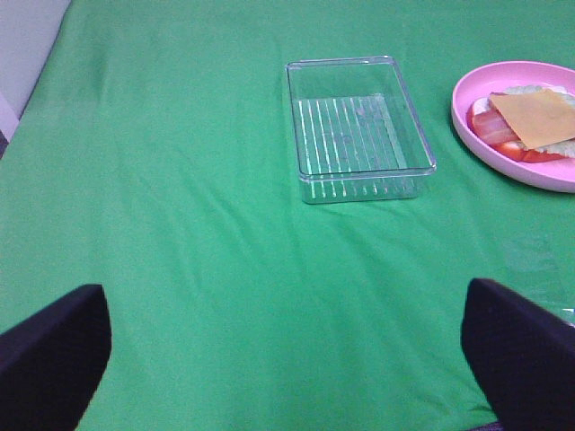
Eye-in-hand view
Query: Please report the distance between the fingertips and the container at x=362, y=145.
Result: Distance is 0.410 m.
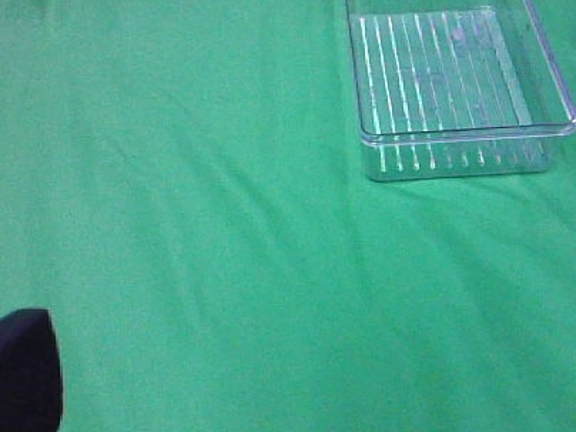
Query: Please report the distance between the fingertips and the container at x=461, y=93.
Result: Distance is 0.408 m.
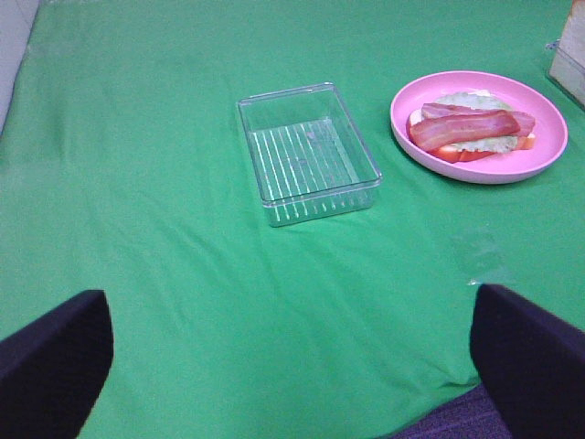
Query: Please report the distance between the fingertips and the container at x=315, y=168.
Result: Distance is 0.448 m.
